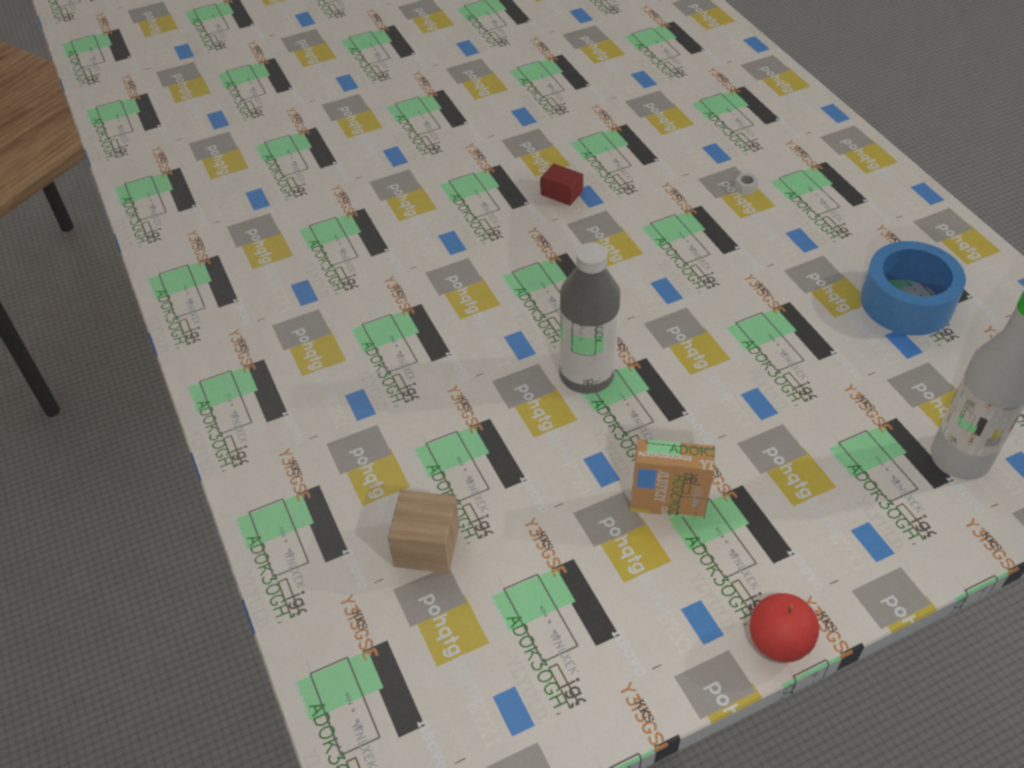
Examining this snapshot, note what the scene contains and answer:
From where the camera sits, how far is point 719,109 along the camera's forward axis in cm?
146.9

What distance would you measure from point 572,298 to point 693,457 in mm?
200

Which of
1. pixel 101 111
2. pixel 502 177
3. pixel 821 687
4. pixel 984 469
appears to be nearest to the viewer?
pixel 984 469

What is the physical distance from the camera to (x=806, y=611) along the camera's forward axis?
0.92 m

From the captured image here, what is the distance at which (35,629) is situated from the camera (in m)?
1.73

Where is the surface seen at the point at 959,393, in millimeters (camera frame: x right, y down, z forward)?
(425, 9, 1009)

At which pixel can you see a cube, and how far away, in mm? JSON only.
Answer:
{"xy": [424, 531], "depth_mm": 976}

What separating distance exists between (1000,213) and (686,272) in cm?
137.7

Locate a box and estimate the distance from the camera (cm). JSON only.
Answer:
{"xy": [672, 478], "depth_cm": 99.6}

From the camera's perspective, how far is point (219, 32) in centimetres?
162.8

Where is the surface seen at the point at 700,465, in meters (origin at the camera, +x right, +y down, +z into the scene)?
(0.174, 0.075, 0.980)

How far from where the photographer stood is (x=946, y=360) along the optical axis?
3.820 feet

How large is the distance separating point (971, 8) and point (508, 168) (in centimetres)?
203.4

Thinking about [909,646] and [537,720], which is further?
[909,646]

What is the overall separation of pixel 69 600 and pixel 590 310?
115.9 cm

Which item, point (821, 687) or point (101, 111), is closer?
point (101, 111)

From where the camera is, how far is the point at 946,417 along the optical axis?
1.04m

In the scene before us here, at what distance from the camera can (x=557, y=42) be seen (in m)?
1.59

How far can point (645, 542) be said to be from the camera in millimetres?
1025
